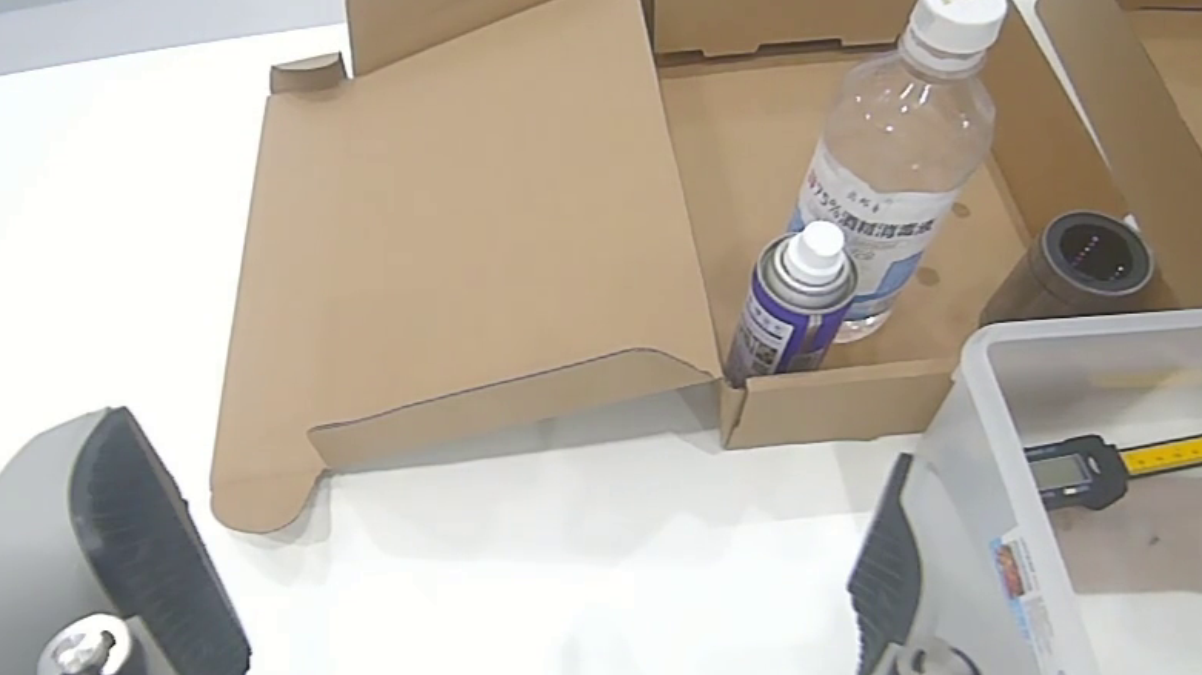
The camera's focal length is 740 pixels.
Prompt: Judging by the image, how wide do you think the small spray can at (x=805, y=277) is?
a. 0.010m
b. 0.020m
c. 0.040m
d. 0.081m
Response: c

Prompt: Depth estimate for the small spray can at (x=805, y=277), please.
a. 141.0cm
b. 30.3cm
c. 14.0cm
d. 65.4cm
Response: b

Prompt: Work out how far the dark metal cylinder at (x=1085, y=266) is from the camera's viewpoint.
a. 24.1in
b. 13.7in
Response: b

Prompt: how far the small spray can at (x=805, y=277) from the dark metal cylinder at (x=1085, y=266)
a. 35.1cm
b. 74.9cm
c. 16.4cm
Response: c

